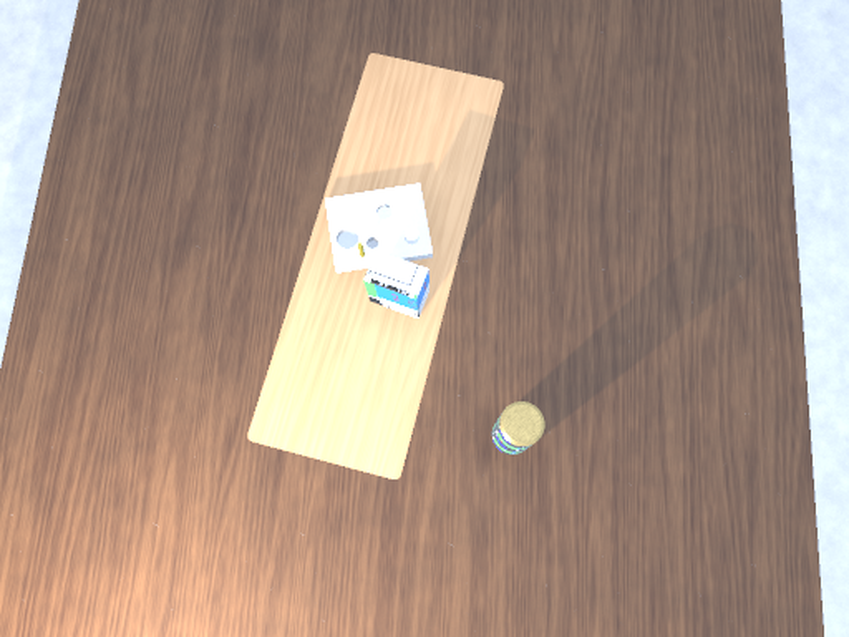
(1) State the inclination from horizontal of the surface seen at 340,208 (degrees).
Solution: 0 degrees.
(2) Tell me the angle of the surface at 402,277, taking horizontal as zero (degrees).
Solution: 0 degrees.
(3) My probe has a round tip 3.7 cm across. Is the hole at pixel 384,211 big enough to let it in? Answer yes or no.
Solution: No.
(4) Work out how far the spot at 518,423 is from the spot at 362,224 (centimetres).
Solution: 37.7 cm.
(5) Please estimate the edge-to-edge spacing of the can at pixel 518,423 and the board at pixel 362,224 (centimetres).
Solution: 24.7 cm.
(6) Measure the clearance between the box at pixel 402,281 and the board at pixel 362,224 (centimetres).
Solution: 1.1 cm.
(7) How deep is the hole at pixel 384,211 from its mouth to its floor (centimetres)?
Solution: 0.9 cm.
